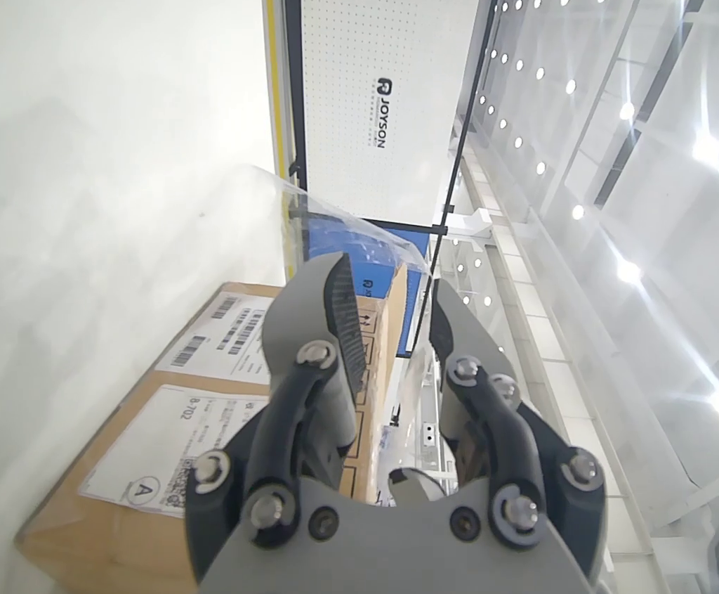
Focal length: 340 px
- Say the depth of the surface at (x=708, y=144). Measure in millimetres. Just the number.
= 3380
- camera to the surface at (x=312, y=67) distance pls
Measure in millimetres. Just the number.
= 1921
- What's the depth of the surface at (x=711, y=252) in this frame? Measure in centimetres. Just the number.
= 340.0
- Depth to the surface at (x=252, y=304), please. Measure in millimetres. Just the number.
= 310
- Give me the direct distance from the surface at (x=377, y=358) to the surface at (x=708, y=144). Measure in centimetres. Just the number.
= 560.3
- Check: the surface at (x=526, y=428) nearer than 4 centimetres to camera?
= No
